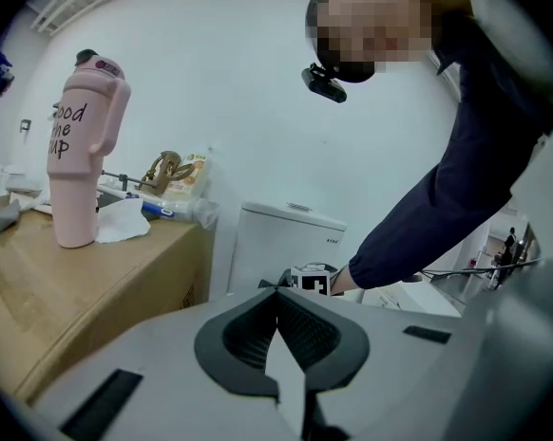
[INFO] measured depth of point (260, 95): 51.0 centimeters.
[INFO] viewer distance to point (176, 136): 48.1 centimeters.
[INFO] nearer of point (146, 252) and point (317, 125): Point (146, 252).
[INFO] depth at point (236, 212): 58.9 centimeters.
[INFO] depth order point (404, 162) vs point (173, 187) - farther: Point (404, 162).
